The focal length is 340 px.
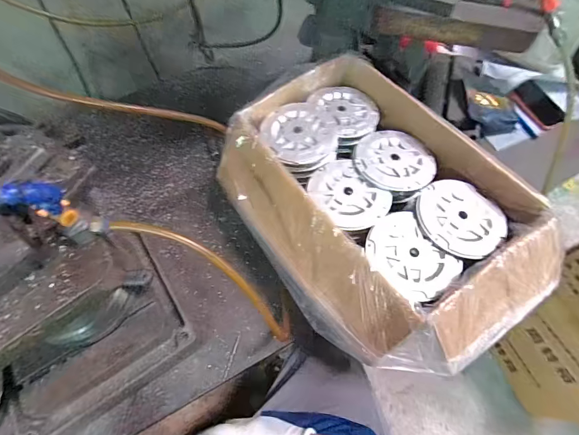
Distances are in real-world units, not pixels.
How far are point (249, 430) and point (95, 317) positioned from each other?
1.015ft

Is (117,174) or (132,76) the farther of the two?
(132,76)

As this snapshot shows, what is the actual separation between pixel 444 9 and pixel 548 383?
3.484ft

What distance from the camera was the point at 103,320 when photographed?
540mm

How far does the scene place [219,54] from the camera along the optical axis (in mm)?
937

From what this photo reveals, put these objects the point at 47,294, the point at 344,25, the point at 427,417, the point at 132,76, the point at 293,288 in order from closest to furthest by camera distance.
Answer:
the point at 47,294 < the point at 293,288 < the point at 344,25 < the point at 132,76 < the point at 427,417

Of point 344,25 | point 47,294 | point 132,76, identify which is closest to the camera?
point 47,294

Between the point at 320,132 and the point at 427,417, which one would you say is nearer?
the point at 320,132

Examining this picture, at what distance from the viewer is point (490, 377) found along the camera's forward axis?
113.5cm

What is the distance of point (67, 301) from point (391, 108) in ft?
1.93

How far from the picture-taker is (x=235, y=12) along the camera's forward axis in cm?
107.4

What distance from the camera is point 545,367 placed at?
3.148ft

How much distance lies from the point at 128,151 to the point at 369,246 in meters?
0.65

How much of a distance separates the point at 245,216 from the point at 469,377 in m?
1.03

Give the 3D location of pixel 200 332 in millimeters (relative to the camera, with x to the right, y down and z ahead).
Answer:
(-164, 212, 626)

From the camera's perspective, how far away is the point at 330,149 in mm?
589

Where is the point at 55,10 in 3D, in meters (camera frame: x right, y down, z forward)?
(-0.552, -0.489, 0.798)

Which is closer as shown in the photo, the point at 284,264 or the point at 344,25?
the point at 284,264

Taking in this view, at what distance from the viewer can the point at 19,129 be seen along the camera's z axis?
24.13 inches

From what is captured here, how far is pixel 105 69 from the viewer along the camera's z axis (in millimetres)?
969

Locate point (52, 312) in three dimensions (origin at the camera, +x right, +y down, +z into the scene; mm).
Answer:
(-241, 97, 344)

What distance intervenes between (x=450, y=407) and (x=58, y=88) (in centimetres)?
154.9

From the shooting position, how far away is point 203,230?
2.417 ft
